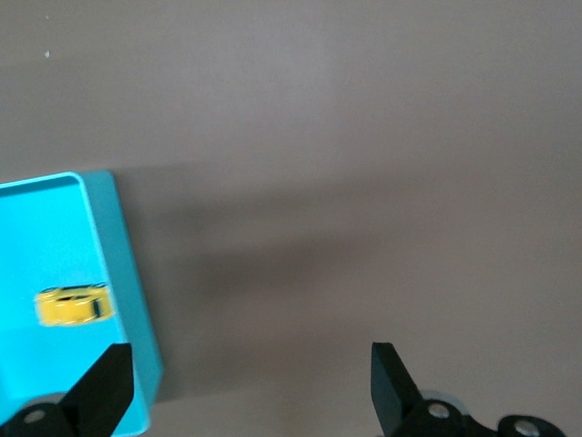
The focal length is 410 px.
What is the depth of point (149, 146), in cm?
49.6
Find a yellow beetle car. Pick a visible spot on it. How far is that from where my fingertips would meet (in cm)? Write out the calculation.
Where the fingertips would meet: at (253, 350), depth ≈ 16.4 cm
Yellow beetle car: at (68, 306), depth ≈ 49.0 cm
Forward = object depth - fingertip depth = 49.0 - 16.4 = 32.6 cm
Right of the fingertips ≈ -24.6 cm
Down from the fingertips ≈ 7.2 cm
Distance = √(forward² + right² + down²) = √(32.6² + (-24.6)² + 7.2²) = 41.5 cm
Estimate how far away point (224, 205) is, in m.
0.514
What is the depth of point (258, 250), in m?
0.528
